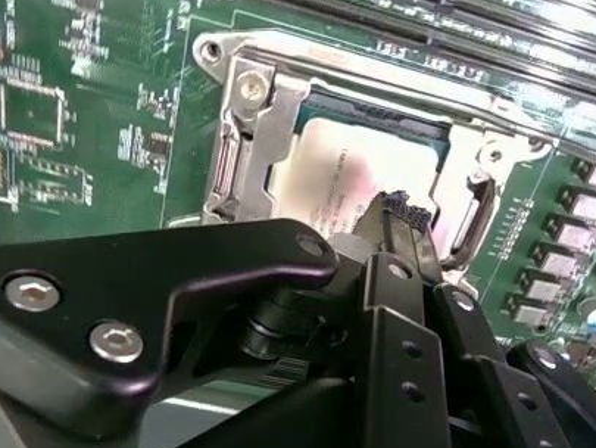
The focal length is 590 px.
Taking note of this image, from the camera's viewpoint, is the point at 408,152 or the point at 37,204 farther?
the point at 37,204

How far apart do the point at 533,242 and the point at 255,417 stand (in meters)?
0.133

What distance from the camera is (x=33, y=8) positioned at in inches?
6.18

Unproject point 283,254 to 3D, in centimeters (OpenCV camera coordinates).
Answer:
(-0.3, 0.6, 10.9)

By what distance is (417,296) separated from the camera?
117 mm

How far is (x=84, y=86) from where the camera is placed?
6.52 inches

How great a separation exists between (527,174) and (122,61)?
118 millimetres

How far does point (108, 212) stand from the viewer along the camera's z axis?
0.183 meters

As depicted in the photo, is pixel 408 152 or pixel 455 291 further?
pixel 408 152

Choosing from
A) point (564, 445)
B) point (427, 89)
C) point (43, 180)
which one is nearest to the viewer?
point (564, 445)

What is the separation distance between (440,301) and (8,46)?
129 millimetres

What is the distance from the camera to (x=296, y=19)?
0.503ft

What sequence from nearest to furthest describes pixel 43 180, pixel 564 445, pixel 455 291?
pixel 564 445, pixel 455 291, pixel 43 180

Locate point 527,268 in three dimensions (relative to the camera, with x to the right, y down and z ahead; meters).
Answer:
(0.075, 0.015, 0.185)

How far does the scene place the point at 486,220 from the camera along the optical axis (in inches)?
6.70

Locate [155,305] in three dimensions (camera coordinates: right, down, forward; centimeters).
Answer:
(-2.0, 1.2, 8.4)

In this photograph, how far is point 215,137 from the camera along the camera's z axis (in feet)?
0.541

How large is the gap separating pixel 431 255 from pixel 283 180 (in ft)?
0.157

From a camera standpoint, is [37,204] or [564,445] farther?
[37,204]

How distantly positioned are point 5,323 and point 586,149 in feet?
0.511

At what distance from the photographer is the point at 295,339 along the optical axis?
0.369ft

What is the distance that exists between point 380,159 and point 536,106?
0.152 ft

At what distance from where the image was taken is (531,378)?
0.326 ft
